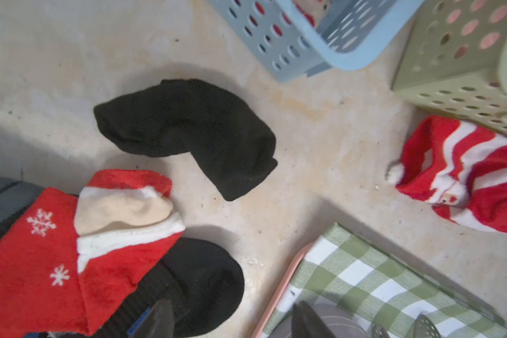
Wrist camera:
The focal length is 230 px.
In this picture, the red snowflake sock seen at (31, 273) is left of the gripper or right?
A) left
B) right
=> A
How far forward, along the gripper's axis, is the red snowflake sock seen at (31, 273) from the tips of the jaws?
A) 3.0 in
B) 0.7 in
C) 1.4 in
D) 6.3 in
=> C
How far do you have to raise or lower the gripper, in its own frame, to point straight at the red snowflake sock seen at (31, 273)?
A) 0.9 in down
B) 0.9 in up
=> A
